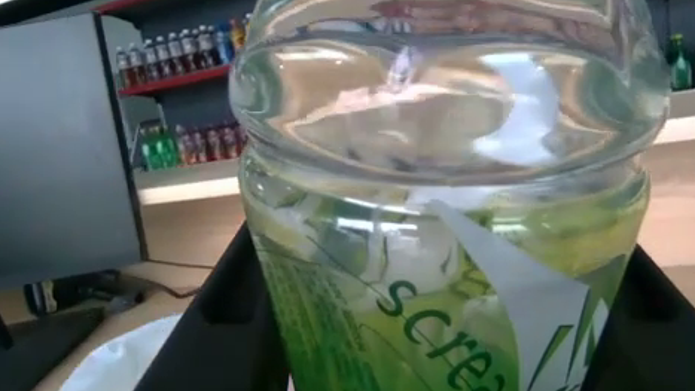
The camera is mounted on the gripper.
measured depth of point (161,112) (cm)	222.9
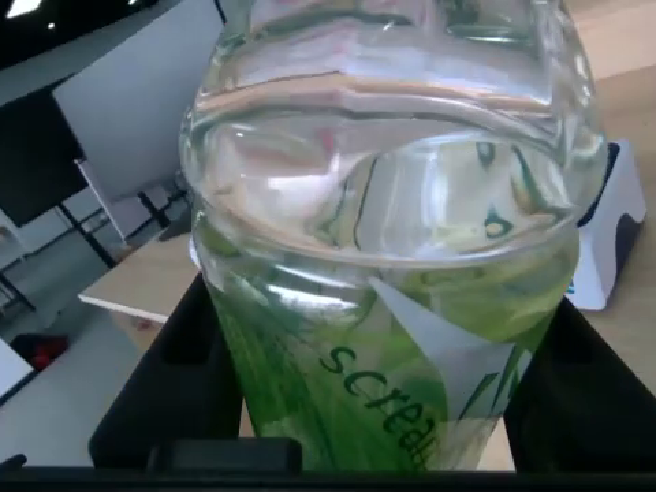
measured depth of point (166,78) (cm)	88.5
